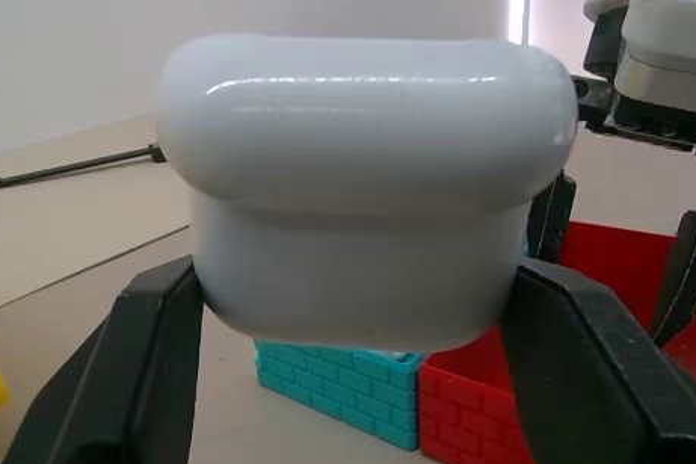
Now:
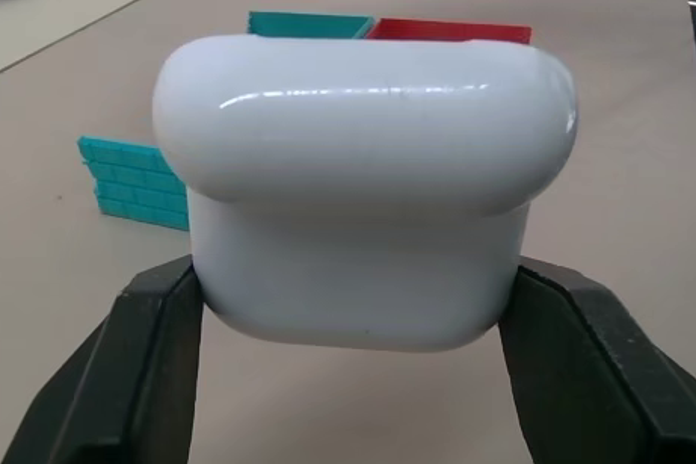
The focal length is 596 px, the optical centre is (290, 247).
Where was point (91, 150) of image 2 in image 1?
hidden
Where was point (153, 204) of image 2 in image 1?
[309, 386]
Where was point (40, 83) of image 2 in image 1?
hidden
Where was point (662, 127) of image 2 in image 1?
out of view
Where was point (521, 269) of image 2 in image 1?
on the gripper
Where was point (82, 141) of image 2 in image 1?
hidden
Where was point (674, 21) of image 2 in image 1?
out of view
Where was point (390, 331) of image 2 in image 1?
moved
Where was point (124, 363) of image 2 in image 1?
on the gripper
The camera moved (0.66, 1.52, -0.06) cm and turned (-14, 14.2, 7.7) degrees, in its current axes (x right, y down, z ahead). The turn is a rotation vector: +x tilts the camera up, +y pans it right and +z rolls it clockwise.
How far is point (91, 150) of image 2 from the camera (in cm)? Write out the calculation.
In image 1: hidden, so can't triangulate
Depth by eye ≈ 21.4 cm
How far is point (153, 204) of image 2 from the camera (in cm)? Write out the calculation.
In image 1: (309, 386)
Lens distortion: small
With the camera's turn undone = (309, 386) rotated by (14, -14.2, -7.7) degrees = (169, 245)
Parallax in y = 245 − 204 = 41 px
Pixels from centre = 245 − 247 = -2 px
Depth = (focal length × move down − pixels from centre × move ahead) ÷ parallax = (596 × 1.52 − (-2) × (-0.06)) ÷ 41 = (905.92 − 0.12) ÷ 41 = 905.8 ÷ 41 = 22.1 cm
